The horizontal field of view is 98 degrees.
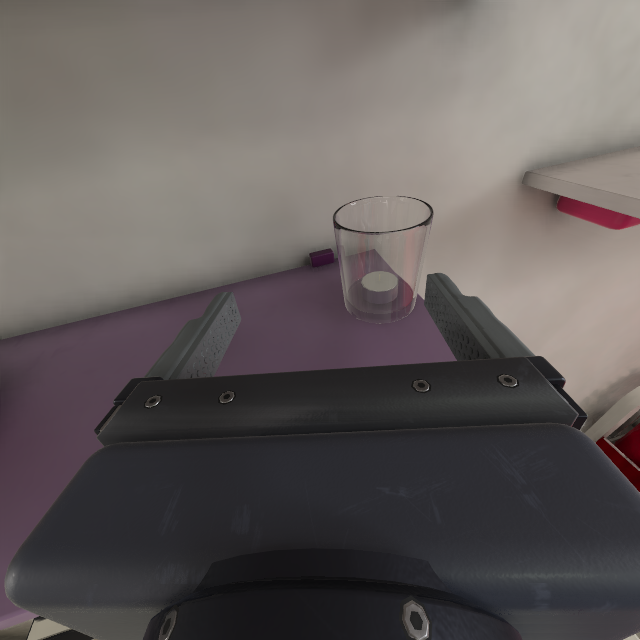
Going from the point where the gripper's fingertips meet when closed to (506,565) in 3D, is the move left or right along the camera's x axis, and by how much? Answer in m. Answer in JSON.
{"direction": "right", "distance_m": 0.022}

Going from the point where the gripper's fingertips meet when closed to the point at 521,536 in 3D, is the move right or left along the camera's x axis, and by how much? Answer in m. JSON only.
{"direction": "right", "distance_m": 0.025}

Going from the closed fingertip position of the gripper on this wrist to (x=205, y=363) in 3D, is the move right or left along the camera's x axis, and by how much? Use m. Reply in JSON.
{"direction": "left", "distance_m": 0.056}

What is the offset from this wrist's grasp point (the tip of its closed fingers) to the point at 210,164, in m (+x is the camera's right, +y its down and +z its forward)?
(-0.111, -0.138, 0.105)

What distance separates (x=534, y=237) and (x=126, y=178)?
21.76 inches

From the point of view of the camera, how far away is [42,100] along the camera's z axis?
0.703 feet

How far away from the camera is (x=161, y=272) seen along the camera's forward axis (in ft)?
1.05

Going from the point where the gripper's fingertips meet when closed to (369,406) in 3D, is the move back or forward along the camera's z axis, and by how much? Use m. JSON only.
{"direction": "back", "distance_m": 0.097}

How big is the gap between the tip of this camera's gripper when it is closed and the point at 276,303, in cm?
15.1

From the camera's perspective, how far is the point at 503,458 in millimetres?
52

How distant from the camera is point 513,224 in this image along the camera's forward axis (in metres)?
0.41

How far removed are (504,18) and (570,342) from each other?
713mm

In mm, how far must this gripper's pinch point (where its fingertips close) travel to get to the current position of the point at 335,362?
84

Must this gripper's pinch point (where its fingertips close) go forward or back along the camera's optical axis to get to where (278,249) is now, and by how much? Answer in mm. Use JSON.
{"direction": "forward", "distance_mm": 176}

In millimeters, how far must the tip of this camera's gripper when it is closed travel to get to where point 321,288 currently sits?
154

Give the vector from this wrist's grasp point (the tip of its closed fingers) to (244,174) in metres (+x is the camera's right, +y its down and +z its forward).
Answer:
(-0.082, -0.135, 0.117)

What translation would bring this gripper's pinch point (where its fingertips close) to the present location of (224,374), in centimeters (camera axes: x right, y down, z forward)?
(-8.7, 6.0, 7.3)

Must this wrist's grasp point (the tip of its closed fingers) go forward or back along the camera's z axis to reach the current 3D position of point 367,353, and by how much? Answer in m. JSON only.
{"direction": "forward", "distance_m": 0.071}

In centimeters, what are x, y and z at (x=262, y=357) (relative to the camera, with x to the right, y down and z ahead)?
(-5.1, 3.3, 24.5)

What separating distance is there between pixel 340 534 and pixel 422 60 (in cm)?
36.7
